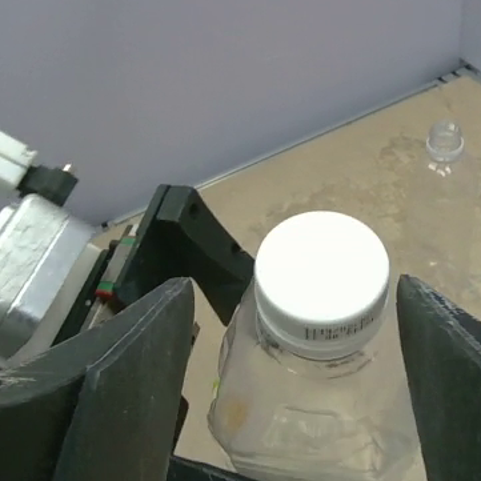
Input: In a mirrored copy of the camera image, which side of the tall bottle located at (443,189) would the short bottle located at (309,417) appear on: left or right?
Output: Right.
Input: Which way would a fan aimed from the tall bottle located at (443,189) at the short bottle located at (309,417) push the air, right or left as seen by the camera?
Output: Left.
Input: If a depth image from this camera shows near things brighter, would the white cap located at (321,264) appear darker than the tall bottle located at (443,189)?
Output: No.
Input: If they were matching objects, which would take up more pixels in this wrist-camera shot, the short bottle located at (309,417) or the tall bottle located at (443,189)?
Output: The short bottle.
